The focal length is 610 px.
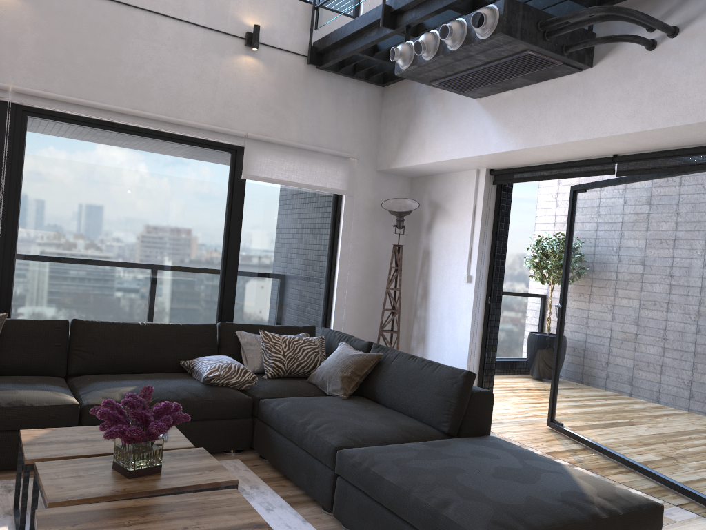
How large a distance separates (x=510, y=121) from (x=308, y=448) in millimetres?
2501

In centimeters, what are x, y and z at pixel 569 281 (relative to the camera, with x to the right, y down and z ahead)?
(181, 6, 511)

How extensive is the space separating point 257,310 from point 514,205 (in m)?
39.5

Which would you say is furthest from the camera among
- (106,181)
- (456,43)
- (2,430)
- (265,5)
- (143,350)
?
(265,5)

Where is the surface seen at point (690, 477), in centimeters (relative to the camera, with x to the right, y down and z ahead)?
(206, 124, 373)

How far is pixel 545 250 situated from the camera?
298 inches

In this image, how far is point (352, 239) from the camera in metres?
5.39

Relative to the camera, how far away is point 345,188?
531cm

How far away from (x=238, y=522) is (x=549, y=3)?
3276 millimetres

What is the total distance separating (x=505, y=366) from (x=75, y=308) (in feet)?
17.5

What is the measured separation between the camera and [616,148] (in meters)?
3.72

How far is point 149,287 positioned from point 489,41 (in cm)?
295

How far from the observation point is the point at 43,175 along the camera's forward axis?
419 centimetres

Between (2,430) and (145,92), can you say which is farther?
(145,92)

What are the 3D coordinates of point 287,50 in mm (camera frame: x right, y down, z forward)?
(-528, -1811, 4954)

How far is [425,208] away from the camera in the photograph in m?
5.47

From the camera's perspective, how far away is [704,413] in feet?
12.0

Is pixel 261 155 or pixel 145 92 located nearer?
pixel 145 92

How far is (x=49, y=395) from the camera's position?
3.23 metres

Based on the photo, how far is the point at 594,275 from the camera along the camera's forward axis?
15.7 feet

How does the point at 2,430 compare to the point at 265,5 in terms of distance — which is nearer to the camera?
the point at 2,430

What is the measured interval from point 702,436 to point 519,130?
7.18ft

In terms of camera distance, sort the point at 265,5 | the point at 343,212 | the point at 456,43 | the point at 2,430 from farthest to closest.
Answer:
the point at 343,212, the point at 265,5, the point at 456,43, the point at 2,430
